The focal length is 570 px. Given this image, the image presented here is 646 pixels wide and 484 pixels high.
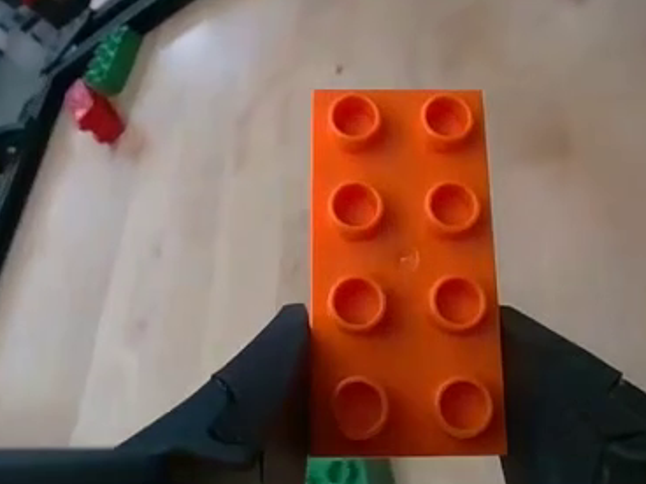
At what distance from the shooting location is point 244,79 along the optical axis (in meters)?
0.38

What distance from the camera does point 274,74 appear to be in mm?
363

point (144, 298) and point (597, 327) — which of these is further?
point (144, 298)

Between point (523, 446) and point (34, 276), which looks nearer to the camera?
point (523, 446)

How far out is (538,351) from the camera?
0.08 metres

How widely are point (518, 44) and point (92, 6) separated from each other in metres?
0.54

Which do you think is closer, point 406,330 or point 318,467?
point 406,330

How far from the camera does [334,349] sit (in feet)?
0.29

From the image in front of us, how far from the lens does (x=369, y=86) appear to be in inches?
11.86

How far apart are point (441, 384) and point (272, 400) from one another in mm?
28

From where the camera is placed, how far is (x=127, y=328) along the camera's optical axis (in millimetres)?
330

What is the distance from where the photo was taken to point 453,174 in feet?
0.32

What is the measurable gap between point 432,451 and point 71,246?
1.282 ft

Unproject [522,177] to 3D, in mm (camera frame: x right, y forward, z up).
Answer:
(78, 219, 25)

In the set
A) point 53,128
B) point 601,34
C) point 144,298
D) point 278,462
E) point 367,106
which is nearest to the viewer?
point 278,462

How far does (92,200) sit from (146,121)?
0.239ft

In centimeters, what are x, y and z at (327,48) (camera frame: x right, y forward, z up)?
(0.3, 34.1, 11.6)

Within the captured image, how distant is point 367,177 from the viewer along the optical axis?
0.10 m

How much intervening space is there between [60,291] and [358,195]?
0.36 metres

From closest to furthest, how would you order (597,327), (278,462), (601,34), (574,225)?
(278,462) < (597,327) < (574,225) < (601,34)

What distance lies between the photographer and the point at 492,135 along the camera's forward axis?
237 millimetres

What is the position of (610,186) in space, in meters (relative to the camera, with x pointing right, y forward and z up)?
(0.101, 0.195, 0.019)
